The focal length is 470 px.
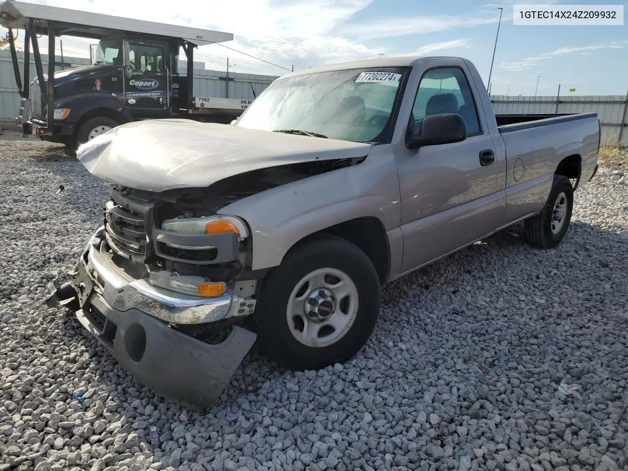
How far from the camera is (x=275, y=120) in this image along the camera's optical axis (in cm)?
386

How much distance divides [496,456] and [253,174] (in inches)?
75.1

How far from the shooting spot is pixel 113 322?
271 cm

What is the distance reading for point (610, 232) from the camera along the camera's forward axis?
5961 mm

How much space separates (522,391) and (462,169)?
166 cm

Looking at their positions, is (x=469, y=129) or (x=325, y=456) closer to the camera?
(x=325, y=456)

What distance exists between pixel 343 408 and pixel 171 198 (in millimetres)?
1477

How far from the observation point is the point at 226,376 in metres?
2.42

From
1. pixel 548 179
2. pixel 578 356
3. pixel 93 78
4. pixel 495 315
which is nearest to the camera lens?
pixel 578 356

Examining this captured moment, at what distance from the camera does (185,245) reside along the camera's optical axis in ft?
7.82

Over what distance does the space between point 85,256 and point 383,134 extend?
2299 millimetres

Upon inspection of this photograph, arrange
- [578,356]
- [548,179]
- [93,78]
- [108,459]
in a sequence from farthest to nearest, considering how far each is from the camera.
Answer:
[93,78] > [548,179] > [578,356] > [108,459]

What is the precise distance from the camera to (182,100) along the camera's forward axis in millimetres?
11703

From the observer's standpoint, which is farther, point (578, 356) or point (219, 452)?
point (578, 356)

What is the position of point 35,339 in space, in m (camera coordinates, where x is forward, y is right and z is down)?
(3.25, -1.92, 0.71)

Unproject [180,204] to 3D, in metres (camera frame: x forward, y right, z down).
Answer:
(2.63, -0.74, -0.17)

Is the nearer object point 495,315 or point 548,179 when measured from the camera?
point 495,315

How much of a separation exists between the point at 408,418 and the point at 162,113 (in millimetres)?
10698

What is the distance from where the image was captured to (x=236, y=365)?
2.44 metres

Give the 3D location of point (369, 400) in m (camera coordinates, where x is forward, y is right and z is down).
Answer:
(2.64, 0.31, 0.92)

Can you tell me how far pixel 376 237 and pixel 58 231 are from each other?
437 centimetres

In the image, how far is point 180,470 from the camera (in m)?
2.17

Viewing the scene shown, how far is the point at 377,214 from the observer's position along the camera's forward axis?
3020 mm
